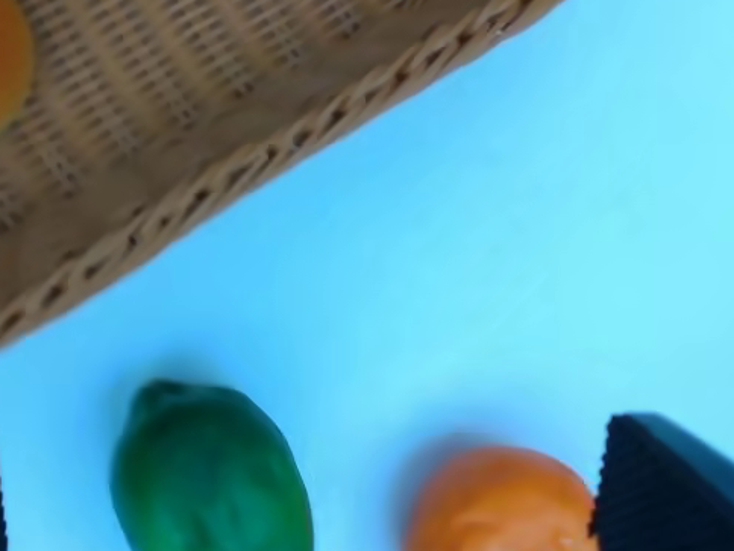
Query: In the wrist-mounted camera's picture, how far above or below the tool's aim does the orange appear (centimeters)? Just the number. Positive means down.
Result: +13.1
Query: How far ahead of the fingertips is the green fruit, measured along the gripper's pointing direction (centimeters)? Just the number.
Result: 12.2
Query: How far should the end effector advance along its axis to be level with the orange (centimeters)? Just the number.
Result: 13.6
